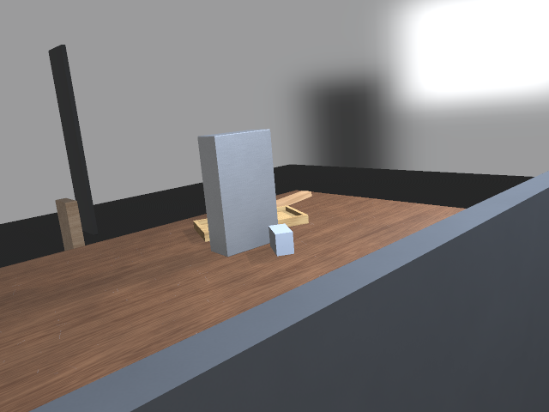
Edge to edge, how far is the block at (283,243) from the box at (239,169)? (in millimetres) ~12mm
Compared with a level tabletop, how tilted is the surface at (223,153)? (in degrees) ~90°
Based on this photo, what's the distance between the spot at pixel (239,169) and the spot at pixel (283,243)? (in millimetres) ~124mm
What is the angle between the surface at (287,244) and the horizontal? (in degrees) ~90°
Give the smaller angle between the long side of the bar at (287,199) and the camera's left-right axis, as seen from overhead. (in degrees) ~54°
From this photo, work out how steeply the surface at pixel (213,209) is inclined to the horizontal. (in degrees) ~90°
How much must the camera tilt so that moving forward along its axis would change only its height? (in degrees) ~78°
